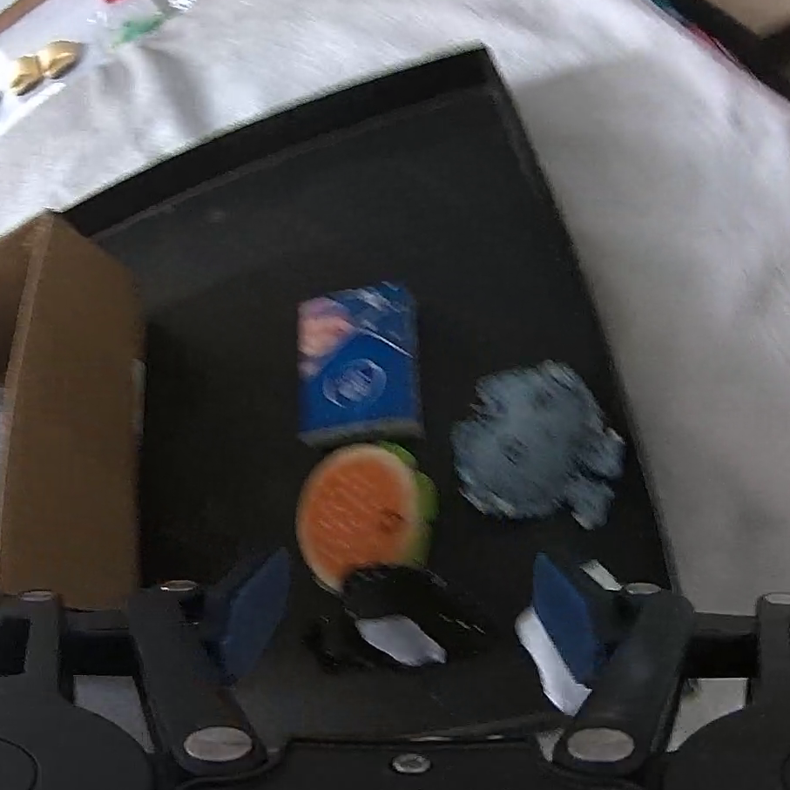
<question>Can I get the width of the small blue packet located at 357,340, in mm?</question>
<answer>About 51 mm.</answer>
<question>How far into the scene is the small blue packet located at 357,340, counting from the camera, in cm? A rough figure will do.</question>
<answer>That's 27 cm.</answer>
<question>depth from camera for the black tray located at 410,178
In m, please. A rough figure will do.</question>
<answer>I'd say 0.33 m.</answer>
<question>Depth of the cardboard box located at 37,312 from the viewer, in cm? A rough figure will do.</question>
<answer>The cardboard box located at 37,312 sits about 25 cm away.</answer>
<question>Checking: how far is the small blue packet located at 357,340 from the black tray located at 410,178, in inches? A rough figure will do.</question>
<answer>I get 4 in.</answer>
